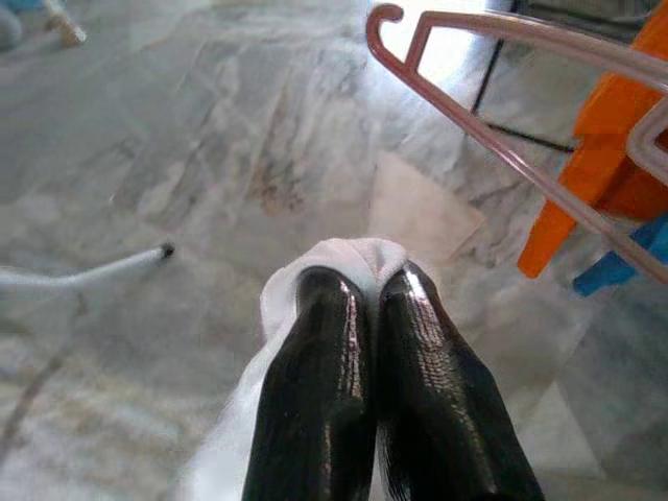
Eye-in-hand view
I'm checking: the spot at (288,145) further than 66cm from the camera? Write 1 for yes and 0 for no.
1
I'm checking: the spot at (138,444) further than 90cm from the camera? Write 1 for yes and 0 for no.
0
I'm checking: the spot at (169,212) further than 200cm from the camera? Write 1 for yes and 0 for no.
0
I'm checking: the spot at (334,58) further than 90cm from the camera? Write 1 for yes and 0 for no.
1
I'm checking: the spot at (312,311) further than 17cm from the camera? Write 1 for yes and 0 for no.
0
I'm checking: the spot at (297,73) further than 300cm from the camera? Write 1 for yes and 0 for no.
0
